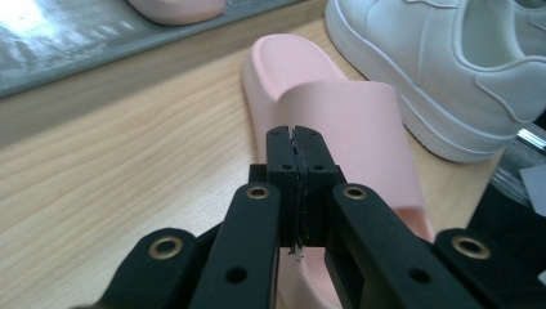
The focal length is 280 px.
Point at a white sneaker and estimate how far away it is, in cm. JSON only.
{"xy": [434, 48], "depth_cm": 22.7}
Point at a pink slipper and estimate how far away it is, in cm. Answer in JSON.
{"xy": [171, 14], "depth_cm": 26.3}
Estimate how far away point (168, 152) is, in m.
0.20
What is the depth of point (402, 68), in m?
0.26
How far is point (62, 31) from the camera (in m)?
0.25
